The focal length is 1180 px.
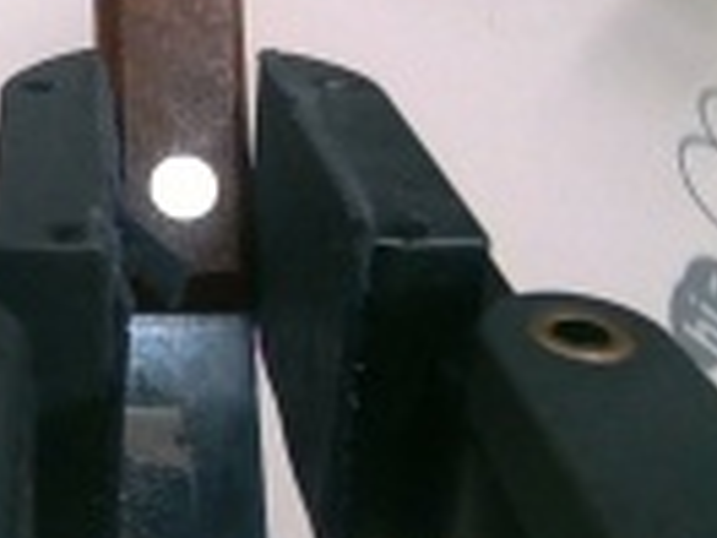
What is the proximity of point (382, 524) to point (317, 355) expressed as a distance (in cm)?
1.2

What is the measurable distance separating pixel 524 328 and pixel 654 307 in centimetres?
19.9

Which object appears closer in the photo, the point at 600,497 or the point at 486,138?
the point at 600,497

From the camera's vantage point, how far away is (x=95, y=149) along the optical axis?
0.280 ft

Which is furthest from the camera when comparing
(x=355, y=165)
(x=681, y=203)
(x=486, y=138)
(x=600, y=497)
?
(x=681, y=203)

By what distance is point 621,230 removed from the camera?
10.87 inches

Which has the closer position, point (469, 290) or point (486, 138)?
point (469, 290)

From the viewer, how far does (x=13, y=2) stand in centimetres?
20.5

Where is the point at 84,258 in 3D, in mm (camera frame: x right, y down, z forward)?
(-17, -1, 74)

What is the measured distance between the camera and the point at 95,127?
0.088 m

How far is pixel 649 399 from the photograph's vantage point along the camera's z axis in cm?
7.3

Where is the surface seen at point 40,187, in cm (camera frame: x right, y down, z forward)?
(-2.2, -0.6, 8.0)

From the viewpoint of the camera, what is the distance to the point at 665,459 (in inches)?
2.67

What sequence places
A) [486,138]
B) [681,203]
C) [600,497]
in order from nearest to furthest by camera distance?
[600,497] < [486,138] < [681,203]

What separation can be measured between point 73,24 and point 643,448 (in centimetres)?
16.7

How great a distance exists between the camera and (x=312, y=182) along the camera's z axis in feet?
0.284

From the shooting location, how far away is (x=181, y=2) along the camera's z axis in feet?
0.333

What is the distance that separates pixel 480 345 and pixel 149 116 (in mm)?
38

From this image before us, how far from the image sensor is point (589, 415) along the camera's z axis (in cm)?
7.1

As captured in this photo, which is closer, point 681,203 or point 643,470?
point 643,470

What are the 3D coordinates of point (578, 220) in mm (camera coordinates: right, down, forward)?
(45, -11, 270)
